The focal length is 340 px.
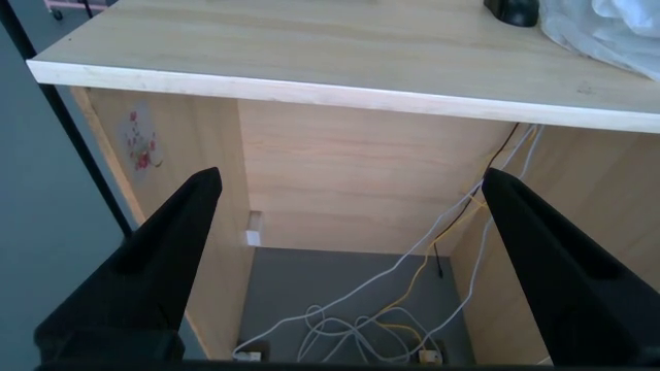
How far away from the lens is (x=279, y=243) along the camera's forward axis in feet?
3.977

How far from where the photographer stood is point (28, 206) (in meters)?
1.217

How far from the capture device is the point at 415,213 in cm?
109.0

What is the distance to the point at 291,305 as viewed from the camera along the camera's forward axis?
1.104 metres

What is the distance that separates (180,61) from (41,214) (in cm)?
131.2

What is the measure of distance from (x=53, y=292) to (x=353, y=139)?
1061 mm

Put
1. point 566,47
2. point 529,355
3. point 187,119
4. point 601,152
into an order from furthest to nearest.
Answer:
point 529,355, point 601,152, point 187,119, point 566,47

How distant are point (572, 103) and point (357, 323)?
37.25 inches

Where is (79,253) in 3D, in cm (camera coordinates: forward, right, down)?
(119.1, -86.2, 18.6)

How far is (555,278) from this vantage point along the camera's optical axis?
0.092 meters

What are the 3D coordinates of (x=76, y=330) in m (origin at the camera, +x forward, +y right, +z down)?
(0.067, -0.049, 0.026)

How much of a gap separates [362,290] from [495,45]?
0.933m

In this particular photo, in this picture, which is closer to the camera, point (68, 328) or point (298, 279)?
point (68, 328)

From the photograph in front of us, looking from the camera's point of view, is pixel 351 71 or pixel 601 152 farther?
pixel 601 152

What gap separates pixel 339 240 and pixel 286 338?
360 millimetres

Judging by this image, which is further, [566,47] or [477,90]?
[566,47]

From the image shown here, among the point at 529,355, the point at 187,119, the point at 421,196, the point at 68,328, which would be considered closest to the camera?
the point at 68,328

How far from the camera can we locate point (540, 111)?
27.5cm

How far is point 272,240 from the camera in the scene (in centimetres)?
119.6

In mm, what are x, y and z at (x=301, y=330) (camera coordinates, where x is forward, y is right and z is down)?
(1062, -79, 408)

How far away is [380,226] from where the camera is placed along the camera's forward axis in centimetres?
113.9

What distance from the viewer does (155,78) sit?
0.837ft

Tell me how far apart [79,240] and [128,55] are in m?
1.219
